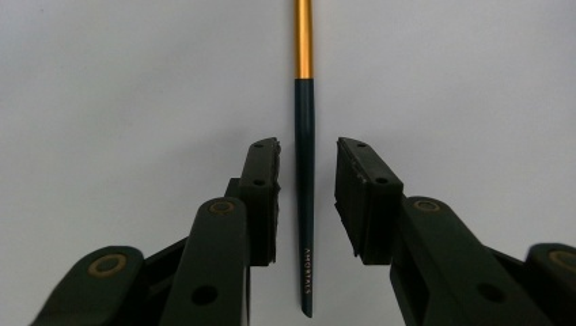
Relative to the camera, the brush at pixel x=306, y=169 sits at a depth of 12.1 cm.
Relative to the camera, pixel x=288, y=208 sits at a depth of 13.0 cm.
Relative to the camera, pixel x=220, y=220 sits at a depth of 6.8 cm.
Relative to the camera, pixel x=568, y=128 sits at a depth of 13.1 cm.
Relative to the camera, pixel x=442, y=103 sits at a depth of 12.5 cm.
